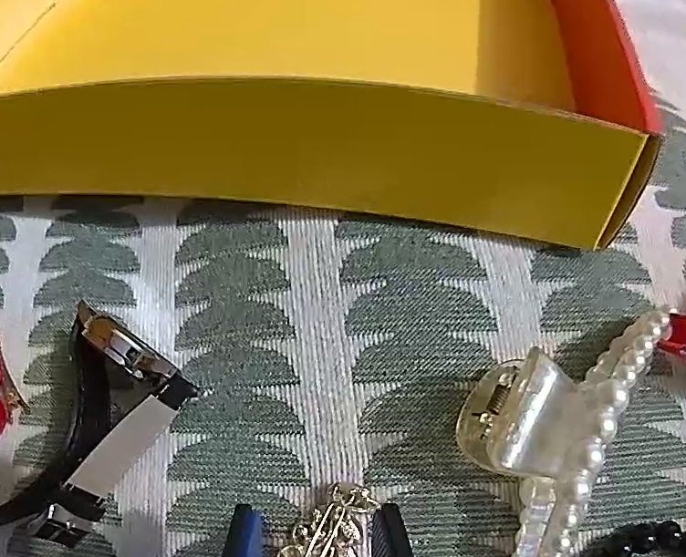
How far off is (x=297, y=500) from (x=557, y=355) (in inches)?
3.72

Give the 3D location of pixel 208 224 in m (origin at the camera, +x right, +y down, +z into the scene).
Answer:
(-0.051, -0.022, 0.213)

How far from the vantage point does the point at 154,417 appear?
0.164 metres

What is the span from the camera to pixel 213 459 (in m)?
0.170

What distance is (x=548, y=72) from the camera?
0.238 metres

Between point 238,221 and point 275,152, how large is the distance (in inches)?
1.66

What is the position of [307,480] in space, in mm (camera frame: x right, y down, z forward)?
(-11, 61, 164)

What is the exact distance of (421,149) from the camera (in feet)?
0.534

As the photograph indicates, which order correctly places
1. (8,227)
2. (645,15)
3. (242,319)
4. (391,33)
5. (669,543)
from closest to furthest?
(669,543) → (242,319) → (8,227) → (391,33) → (645,15)

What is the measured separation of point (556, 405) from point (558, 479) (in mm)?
20

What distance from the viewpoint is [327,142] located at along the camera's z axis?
6.64 inches

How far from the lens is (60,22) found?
306 mm

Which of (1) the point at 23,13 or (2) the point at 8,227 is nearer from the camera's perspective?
(2) the point at 8,227

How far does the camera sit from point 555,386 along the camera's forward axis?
5.68 inches

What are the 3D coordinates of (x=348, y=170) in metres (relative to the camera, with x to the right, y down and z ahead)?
(0.002, -0.034, 0.177)

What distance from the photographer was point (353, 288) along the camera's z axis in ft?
0.612

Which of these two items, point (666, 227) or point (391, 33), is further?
point (391, 33)

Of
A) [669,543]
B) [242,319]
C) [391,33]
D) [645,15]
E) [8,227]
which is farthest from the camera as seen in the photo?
[645,15]

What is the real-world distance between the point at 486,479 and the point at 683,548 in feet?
0.236

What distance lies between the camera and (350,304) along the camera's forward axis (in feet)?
0.606

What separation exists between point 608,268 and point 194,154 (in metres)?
0.146

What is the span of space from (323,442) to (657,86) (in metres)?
0.243
